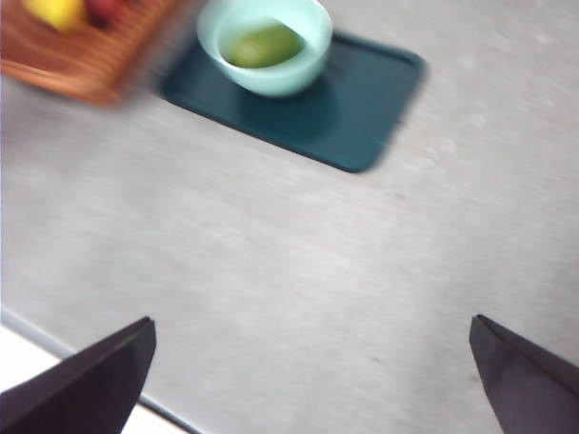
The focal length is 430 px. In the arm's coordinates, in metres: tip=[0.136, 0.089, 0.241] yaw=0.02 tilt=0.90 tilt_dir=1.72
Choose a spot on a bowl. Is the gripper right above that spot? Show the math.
Bowl: at (225, 19)
Where the gripper would land: (357, 419)
Error right in the image ≈ -0.116 m
Error up in the image ≈ 0.370 m
Image right, in the arm's axes = (cos(yaw), sin(yaw)) = (cos(0.02), sin(0.02)) = (1.000, 0.020)
Image up, in the arm's axes = (-sin(yaw), cos(yaw)) = (-0.020, 1.000)
Move = error right × image right + error up × image up = -0.116 × (1.000, 0.020) + 0.370 × (-0.020, 1.000) = (-0.123, 0.368) m
New position = tip + move = (0.136, 0.089) + (-0.123, 0.368) = (0.013, 0.457) m
Distance to move = √((-0.123)² + 0.368²) = 0.388 m
Lined up (within 0.02 m)? 0.388 ≥ 0.02, so no
